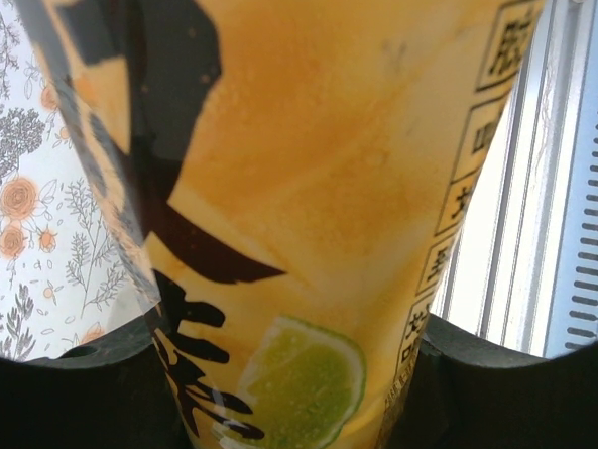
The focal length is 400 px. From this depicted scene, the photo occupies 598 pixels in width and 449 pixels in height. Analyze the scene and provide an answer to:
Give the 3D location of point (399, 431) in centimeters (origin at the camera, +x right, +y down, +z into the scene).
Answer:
(2.4, 4.9, 9.3)

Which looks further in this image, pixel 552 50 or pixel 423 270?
pixel 552 50

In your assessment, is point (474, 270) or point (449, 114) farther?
point (474, 270)

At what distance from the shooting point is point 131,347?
0.247 feet

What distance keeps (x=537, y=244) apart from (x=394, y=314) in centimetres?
29.0

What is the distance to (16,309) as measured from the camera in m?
0.36

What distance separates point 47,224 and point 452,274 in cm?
36.2

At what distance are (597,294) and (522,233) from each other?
6.6 cm

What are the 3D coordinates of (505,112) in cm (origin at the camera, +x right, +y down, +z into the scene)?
(16.6, -9.0, 31.8)

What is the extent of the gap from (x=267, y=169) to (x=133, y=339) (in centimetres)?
5.4

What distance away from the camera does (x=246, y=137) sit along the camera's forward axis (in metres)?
0.04

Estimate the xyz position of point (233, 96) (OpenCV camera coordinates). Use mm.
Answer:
(-7, -14, 43)

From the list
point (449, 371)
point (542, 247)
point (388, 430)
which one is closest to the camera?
point (449, 371)

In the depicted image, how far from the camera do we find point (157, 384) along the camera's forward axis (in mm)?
77

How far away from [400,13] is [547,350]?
32.4cm

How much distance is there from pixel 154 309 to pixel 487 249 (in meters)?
0.29

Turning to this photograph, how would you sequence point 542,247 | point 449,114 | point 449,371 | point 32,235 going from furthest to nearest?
point 32,235 → point 542,247 → point 449,371 → point 449,114

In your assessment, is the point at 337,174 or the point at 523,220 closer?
the point at 337,174

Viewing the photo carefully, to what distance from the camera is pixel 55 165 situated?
371 mm

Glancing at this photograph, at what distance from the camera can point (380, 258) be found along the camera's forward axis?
55mm

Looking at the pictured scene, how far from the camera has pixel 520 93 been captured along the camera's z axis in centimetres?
31.8

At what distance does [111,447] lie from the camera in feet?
0.20

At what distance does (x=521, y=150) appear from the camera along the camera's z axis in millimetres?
312
